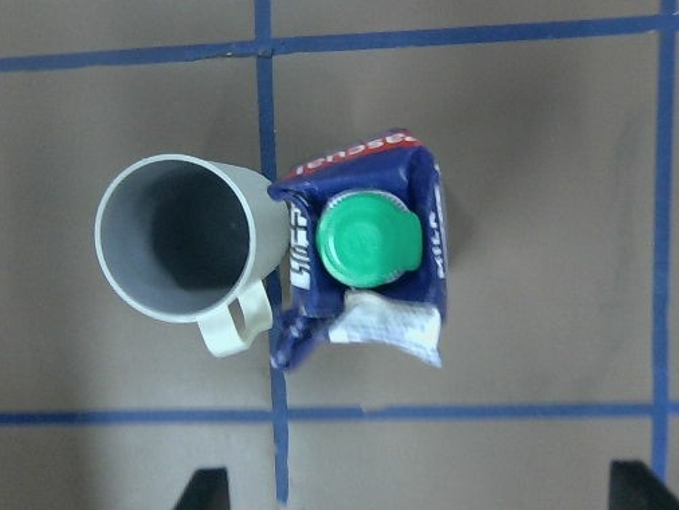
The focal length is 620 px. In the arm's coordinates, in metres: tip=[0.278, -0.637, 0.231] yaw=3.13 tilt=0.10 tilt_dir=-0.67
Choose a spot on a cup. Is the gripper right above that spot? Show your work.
Cup: pixel (192, 232)
Where the gripper would land: (418, 323)
Offset right in the picture ~ -0.141 m
Offset up in the picture ~ 0.061 m
Picture right, in the arm's axes = (cos(yaw), sin(yaw)) = (cos(3.13), sin(3.13)) = (-1.000, 0.012)
Picture up, in the arm's axes = (-sin(yaw), cos(yaw)) = (-0.012, -1.000)
Move = offset right * picture right + offset up * picture up = -0.141 * (-1.000, 0.012) + 0.061 * (-0.012, -1.000) = (0.140, -0.063) m
Goal = tip + move = (0.278, -0.637) + (0.140, -0.063) = (0.418, -0.700) m
Length of the move = sqrt(0.140**2 + (-0.063)**2) = 0.154 m
Lined up (within 0.02 m)? 0.154 >= 0.02, so no
